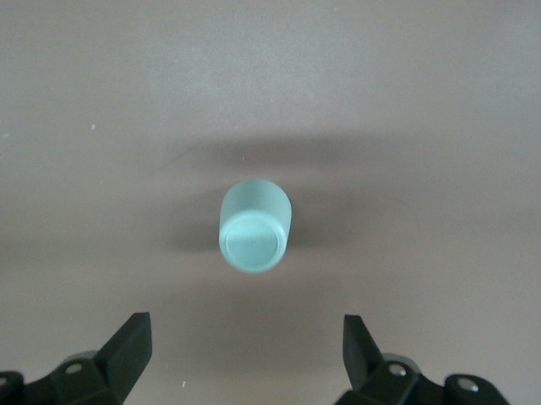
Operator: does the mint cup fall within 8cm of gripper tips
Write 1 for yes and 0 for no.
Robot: 0
